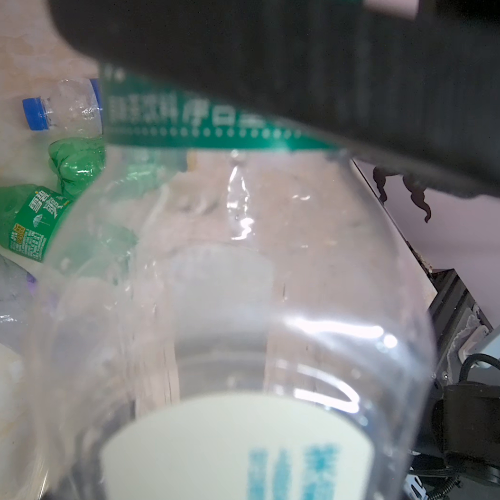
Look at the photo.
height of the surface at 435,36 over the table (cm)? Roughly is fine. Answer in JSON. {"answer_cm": 34}
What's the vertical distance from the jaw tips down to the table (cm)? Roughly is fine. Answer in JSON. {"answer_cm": 25}
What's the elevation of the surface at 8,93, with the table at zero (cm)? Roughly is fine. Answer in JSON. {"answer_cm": 0}
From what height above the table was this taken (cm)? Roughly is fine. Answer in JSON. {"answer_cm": 35}
